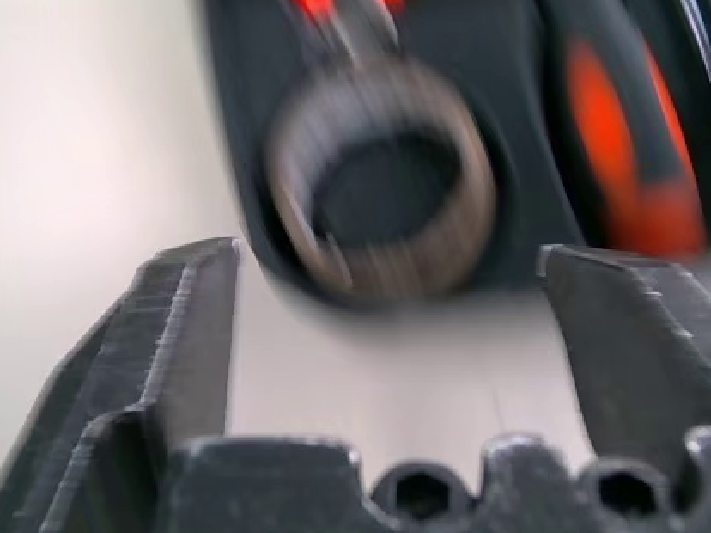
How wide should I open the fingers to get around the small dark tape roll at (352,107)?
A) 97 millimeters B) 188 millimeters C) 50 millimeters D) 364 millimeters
C
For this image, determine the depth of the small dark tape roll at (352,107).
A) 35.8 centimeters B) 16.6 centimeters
B
